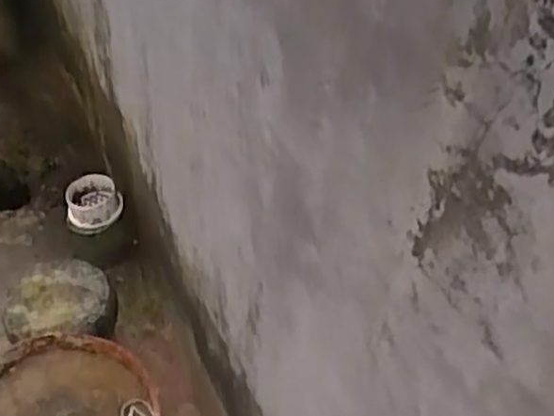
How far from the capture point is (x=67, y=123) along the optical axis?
1743mm

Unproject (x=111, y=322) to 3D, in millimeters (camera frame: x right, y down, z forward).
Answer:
(-270, 187, 1201)

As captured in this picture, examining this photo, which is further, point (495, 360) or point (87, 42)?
point (87, 42)

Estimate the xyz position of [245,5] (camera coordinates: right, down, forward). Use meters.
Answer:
(-0.031, -0.189, 0.706)

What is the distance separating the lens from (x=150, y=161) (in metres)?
1.20

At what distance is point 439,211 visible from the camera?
497mm

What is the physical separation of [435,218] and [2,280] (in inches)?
46.01

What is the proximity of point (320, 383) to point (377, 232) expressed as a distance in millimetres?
278

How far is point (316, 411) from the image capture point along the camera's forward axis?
827mm

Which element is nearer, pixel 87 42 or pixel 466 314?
pixel 466 314

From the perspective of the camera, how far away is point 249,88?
28.53 inches

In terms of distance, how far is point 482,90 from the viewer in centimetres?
42.9

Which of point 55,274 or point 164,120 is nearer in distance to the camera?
point 164,120

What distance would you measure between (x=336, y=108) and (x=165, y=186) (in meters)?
0.65

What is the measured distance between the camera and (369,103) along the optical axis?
0.53 m

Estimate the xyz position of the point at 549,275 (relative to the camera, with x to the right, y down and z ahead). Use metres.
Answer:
(0.141, 0.036, 0.418)

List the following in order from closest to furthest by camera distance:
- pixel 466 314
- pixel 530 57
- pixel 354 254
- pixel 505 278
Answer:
pixel 530 57
pixel 505 278
pixel 466 314
pixel 354 254

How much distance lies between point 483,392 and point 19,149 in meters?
1.41

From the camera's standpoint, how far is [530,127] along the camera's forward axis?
15.86 inches

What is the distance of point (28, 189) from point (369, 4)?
131.9cm

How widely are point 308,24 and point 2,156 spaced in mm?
1274

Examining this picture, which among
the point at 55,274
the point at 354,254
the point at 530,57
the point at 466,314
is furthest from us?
the point at 55,274

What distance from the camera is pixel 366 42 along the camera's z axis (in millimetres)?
513
